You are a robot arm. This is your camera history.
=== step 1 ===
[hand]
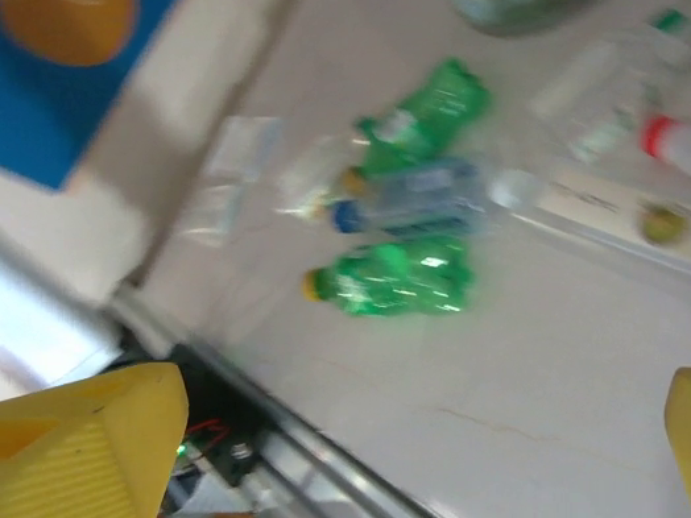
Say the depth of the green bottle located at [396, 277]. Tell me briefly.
It's 406 mm away.
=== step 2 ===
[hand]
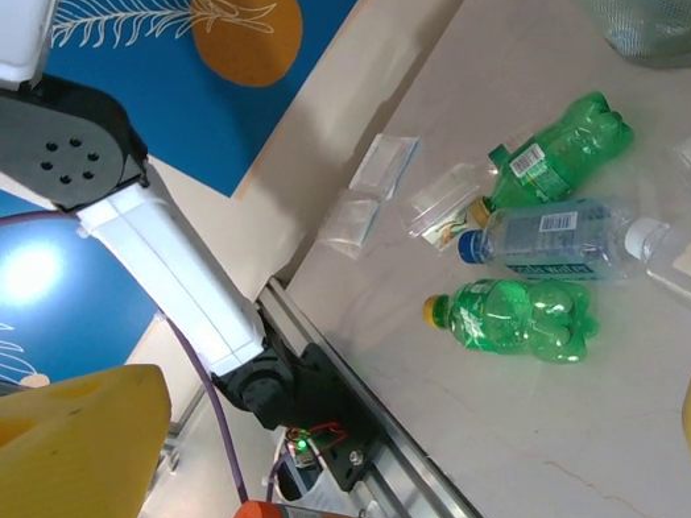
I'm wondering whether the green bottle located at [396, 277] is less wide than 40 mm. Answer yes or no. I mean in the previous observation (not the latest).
no
